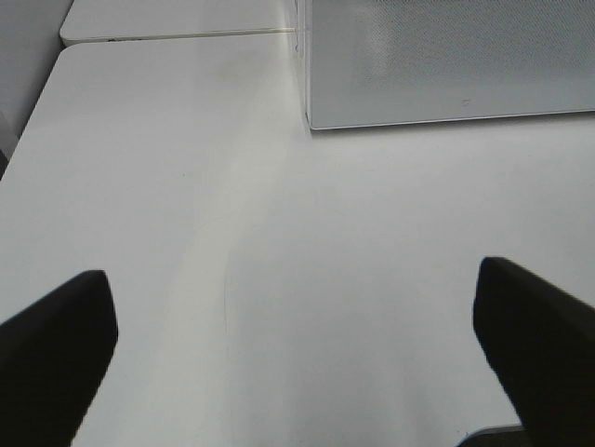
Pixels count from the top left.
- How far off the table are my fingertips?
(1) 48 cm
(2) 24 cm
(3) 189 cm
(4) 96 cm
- (2)
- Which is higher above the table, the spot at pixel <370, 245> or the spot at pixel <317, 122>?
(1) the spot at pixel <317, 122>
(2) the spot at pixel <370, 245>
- (1)
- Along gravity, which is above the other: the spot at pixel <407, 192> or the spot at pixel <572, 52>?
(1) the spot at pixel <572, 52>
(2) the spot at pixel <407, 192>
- (1)
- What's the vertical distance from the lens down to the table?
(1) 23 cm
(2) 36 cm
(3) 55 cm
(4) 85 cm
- (2)
